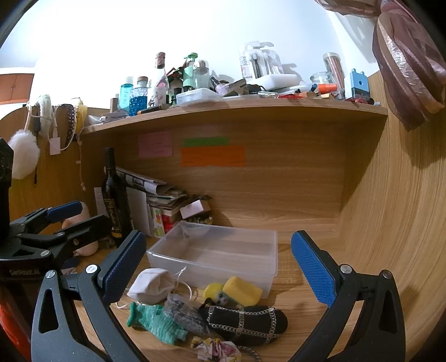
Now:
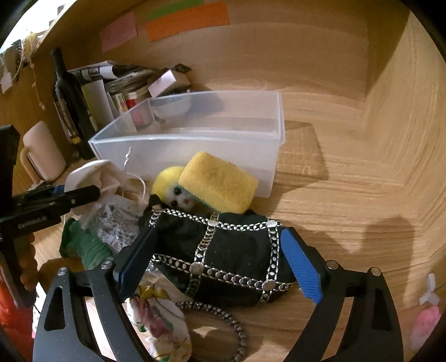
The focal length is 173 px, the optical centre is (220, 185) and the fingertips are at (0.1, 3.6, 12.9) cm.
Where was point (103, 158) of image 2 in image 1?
[157, 266]
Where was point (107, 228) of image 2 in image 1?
[182, 313]
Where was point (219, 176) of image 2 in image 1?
[243, 288]
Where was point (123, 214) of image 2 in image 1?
[189, 306]
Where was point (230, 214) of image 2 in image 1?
[249, 307]
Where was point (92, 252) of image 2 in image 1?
[167, 326]
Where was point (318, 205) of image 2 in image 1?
[294, 300]
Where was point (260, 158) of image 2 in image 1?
[264, 281]
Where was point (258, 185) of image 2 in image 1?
[262, 292]
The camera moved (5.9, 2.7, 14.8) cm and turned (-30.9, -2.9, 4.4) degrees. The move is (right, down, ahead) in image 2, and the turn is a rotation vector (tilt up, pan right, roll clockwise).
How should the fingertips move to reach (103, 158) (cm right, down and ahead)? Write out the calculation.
Match in image 1: (157, 266)
Lens distortion: too large to triangulate
Estimated depth: about 20.1 cm
Right of the camera: about -16.6 cm
Down from the camera: about -3.8 cm
Offset = (right, down, depth) - fingertips = (-16.6, -3.8, 20.1) - (0.1, 3.6, 12.9) = (-16.7, -7.4, 7.2) cm
Between the fingers? no
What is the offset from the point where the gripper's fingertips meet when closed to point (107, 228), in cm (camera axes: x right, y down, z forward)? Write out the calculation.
Match in image 1: (182, 313)
Lens distortion: too large to triangulate
Estimated depth: about 11.9 cm
Right of the camera: about -9.5 cm
Down from the camera: about 3.6 cm
Offset = (right, down, depth) - fingertips = (-9.5, 3.6, 11.9) - (0.1, 3.6, 12.9) = (-9.6, 0.0, -1.0) cm
Between the fingers? no
